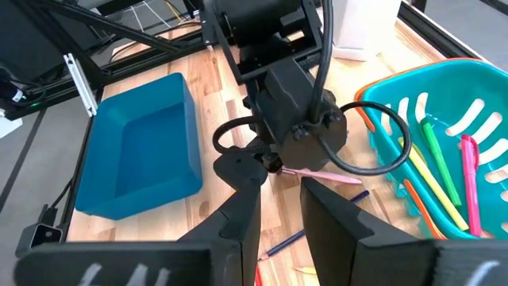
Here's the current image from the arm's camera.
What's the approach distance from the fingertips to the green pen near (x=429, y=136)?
25.2 cm.

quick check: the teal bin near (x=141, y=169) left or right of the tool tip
Left.

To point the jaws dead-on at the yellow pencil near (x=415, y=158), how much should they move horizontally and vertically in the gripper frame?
Right: 20.8 cm, down: 9.0 cm.

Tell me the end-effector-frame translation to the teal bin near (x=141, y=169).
Left: 23.3 cm, down: 16.2 cm, forward: 34.2 cm.

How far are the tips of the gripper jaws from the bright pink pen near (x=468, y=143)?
36.0 cm.

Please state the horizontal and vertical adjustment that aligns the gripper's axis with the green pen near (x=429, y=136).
Right: 23.5 cm, down: 6.4 cm.

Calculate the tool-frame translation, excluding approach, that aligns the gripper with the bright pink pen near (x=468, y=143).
Right: 27.2 cm, down: 6.5 cm.

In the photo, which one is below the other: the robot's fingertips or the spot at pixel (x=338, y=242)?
The spot at pixel (x=338, y=242).

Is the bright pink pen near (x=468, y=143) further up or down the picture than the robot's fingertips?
Up.

